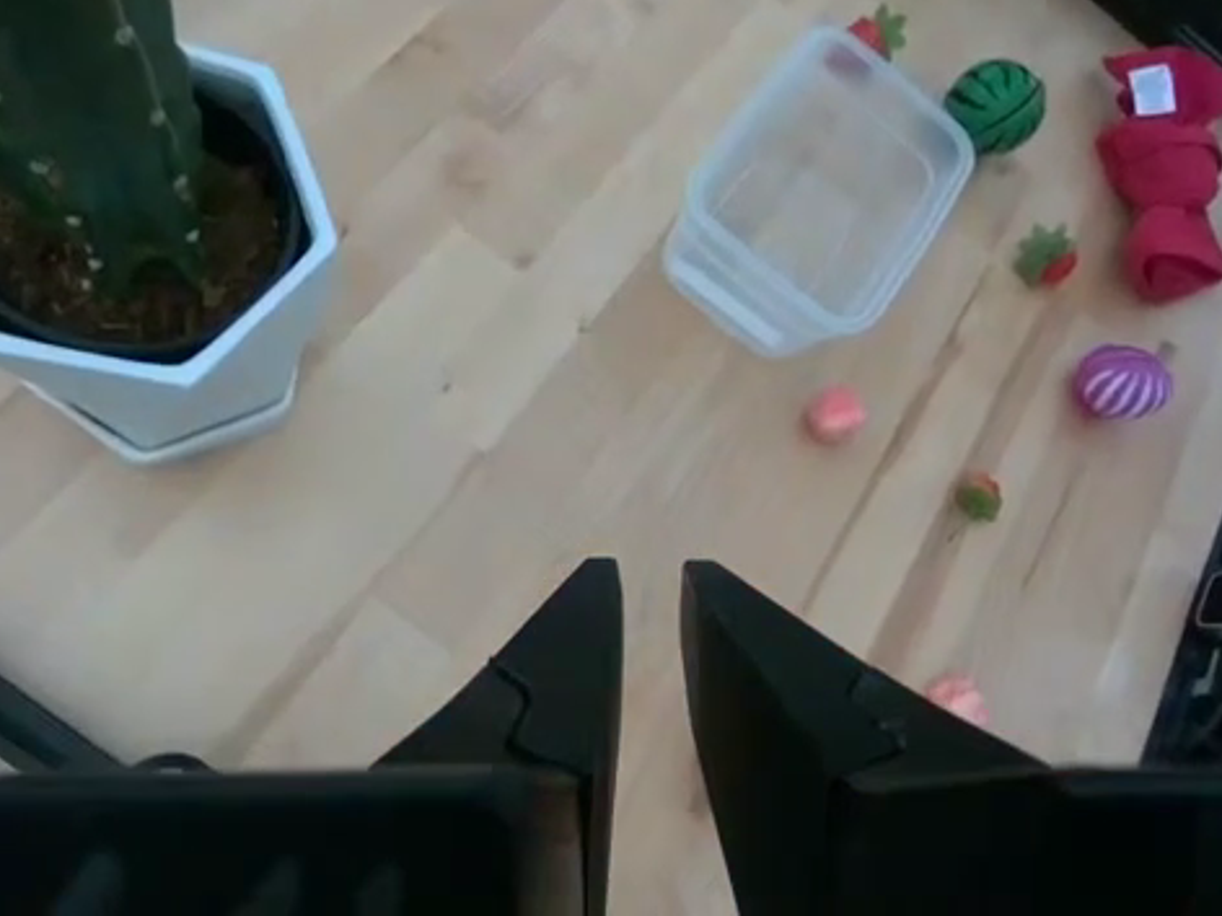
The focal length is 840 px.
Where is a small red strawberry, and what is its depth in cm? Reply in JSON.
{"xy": [1049, 260], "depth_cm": 56.0}
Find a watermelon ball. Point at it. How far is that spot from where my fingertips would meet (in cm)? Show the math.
Where the fingertips would meet: at (658, 605), depth: about 11.0 cm
Watermelon ball: at (998, 97), depth: about 55.0 cm
Forward = object depth - fingertip depth = 55.0 - 11.0 = 44.0 cm
Right of the fingertips: about 26.6 cm
Down from the fingertips: about -25.9 cm
Total distance = sqrt(forward^2 + right^2 + down^2) = sqrt(44.0^2 + 26.6^2 + (-25.9)^2) = 57.6 cm
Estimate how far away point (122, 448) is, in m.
0.366
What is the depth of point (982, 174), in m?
0.589
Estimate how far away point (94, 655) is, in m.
0.363
